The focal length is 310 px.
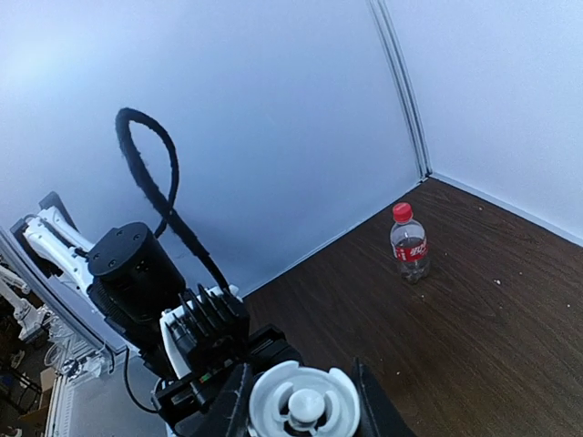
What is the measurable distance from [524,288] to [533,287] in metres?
0.02

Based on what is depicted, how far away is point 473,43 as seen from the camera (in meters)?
0.46

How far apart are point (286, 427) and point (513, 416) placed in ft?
1.35

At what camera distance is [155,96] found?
0.52 m

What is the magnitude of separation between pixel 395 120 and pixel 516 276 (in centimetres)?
49.2

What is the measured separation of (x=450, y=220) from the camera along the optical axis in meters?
0.62

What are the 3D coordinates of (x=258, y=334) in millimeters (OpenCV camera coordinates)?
(-26, 80, 200)

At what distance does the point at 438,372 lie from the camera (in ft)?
1.26

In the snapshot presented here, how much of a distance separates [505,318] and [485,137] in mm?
382

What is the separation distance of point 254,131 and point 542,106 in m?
0.56

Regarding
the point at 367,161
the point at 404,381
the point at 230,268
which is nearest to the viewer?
the point at 404,381

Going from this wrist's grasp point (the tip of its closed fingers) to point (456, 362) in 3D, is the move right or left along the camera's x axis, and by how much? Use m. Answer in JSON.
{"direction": "right", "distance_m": 0.238}

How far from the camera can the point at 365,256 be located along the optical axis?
2.141 feet

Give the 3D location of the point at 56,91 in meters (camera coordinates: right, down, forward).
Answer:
(-0.456, -0.238, 0.430)

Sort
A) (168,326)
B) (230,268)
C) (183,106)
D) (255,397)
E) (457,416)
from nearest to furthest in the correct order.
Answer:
(255,397) < (168,326) < (457,416) < (183,106) < (230,268)

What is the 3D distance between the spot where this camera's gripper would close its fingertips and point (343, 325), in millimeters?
469

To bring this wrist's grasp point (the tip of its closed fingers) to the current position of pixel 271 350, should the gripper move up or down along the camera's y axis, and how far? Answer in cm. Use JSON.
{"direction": "down", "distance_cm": 3.2}

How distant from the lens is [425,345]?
1.409 ft

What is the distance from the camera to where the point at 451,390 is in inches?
13.89

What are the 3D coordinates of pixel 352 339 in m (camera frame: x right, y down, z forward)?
(0.097, 0.211, 0.499)

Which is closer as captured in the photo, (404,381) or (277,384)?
(277,384)

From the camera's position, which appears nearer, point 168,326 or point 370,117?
point 168,326

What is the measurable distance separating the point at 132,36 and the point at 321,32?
393 millimetres

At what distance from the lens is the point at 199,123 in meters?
0.57

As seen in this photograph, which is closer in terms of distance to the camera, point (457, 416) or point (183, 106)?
point (457, 416)

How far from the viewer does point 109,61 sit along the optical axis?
45.6 cm

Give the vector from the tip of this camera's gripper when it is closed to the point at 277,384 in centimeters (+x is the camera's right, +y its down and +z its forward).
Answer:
(-0.7, -0.8, -1.5)
